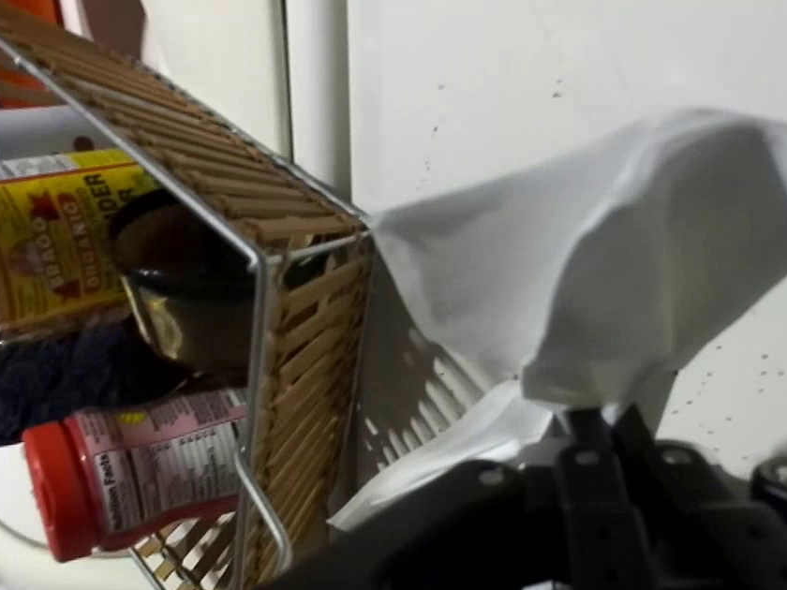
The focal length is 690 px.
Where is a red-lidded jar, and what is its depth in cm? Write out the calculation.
Pixel: (133, 466)
Edges: (131, 407), (157, 529)
Size in the image = √((157 − 131)² + (529 − 407)²) = 125 px
Actual size ≈ 5.9 cm
Depth = focal length × actual size / size in the image = 690 × 5.9 / 125 = 32.6 cm
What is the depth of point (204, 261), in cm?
33.4
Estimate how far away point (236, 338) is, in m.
0.281
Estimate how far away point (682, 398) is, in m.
0.238
